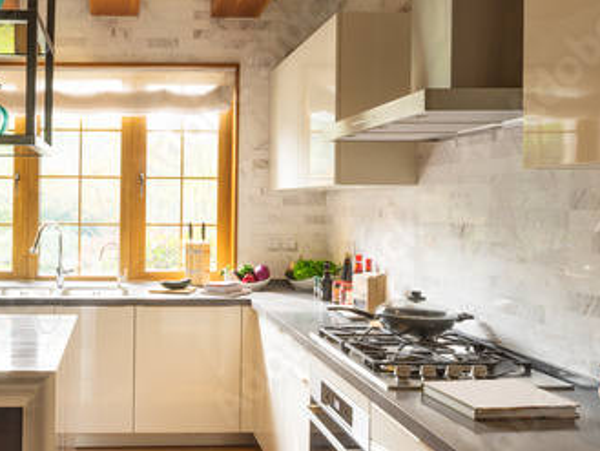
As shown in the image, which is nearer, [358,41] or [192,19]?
[358,41]

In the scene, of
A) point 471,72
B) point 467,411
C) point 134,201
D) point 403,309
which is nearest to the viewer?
point 467,411

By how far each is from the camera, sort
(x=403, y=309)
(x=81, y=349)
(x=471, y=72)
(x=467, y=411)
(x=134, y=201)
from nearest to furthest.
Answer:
(x=467, y=411) < (x=471, y=72) < (x=403, y=309) < (x=81, y=349) < (x=134, y=201)

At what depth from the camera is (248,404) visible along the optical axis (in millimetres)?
4167

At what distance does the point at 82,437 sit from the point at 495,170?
100 inches

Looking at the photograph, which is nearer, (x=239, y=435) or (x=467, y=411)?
(x=467, y=411)

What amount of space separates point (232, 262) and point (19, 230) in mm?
1319

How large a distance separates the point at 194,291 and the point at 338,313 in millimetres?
1045

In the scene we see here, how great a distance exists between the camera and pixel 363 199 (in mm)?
4178

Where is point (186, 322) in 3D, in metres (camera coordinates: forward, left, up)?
(4.05, 0.62, -0.51)

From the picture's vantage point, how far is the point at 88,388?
3.89m

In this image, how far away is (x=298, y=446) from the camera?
3.20 meters

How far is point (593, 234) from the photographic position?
239cm

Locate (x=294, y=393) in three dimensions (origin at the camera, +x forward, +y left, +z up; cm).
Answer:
(324, 5, -68)

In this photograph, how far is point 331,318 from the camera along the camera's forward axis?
11.1 feet

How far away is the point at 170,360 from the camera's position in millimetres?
4036

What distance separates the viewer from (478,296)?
9.98ft

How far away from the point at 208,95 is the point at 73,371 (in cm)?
178

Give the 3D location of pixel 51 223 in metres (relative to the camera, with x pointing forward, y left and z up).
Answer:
(4.10, 1.39, 0.01)

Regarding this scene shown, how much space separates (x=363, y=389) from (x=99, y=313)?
199cm

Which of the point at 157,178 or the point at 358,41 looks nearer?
the point at 358,41

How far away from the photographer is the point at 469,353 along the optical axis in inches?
105

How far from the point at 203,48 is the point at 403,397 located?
2.98 metres
